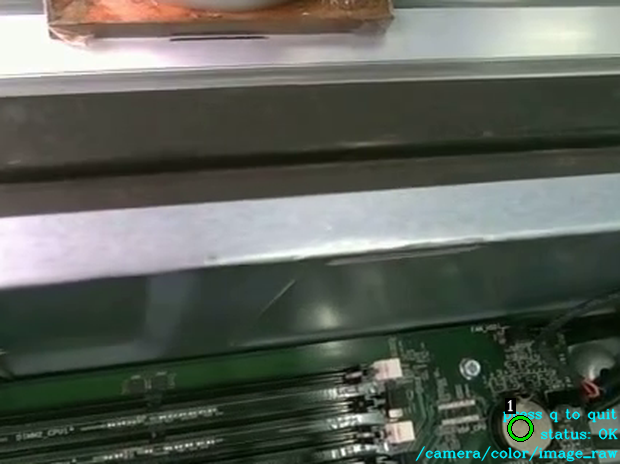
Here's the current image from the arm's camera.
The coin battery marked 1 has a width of 23 millimeters.
